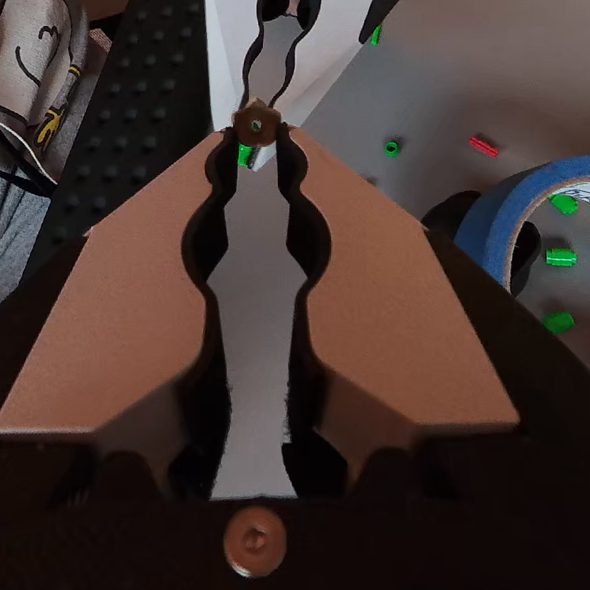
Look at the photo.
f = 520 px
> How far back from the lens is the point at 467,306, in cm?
Roughly 8.5 centimeters from the viewpoint.
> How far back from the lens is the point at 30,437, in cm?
Roughly 6.7 centimeters from the viewpoint.
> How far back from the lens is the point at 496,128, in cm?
Roughly 26.5 centimeters from the viewpoint.
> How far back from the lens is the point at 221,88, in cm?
Roughly 18.7 centimeters from the viewpoint.
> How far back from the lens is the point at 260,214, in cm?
Roughly 29.9 centimeters from the viewpoint.
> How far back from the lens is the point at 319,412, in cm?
Roughly 7.8 centimeters from the viewpoint.
